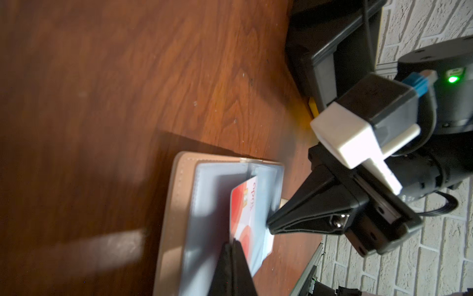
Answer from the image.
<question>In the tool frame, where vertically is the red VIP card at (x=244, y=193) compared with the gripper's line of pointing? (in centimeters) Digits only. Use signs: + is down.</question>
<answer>-0.4</answer>
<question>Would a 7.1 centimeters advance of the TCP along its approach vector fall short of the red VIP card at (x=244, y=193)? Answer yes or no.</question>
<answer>No</answer>
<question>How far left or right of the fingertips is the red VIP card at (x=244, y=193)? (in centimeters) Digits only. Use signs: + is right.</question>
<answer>0.8</answer>
